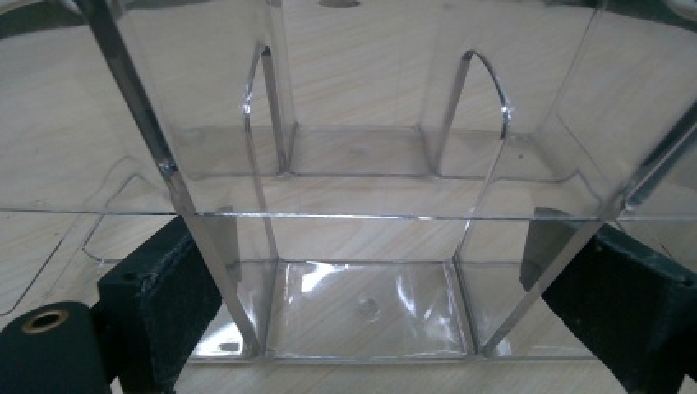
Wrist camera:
What's the depth of point column 319, row 130 in this frame (cm)?
23.3 centimetres
What distance is point column 293, row 192 from the camera at (cm)?
19.2 centimetres
Tell me if point column 477, row 306 is farther away than point column 377, row 168.
no
depth of point column 413, row 79
[cm]
28.4 centimetres
